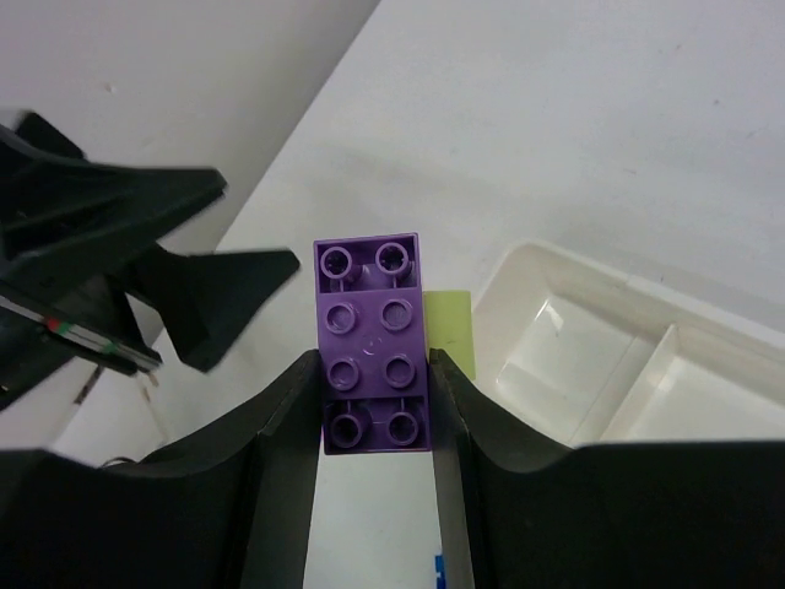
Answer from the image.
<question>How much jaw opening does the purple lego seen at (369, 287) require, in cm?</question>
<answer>3.0 centimeters</answer>
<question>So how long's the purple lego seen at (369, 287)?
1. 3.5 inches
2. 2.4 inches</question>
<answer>2. 2.4 inches</answer>
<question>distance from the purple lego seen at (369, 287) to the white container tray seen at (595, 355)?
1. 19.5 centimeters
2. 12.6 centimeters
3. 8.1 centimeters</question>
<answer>1. 19.5 centimeters</answer>
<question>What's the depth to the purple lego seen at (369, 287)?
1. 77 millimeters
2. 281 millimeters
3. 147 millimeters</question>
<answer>3. 147 millimeters</answer>
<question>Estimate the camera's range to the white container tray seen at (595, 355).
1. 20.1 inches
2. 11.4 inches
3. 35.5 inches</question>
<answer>2. 11.4 inches</answer>
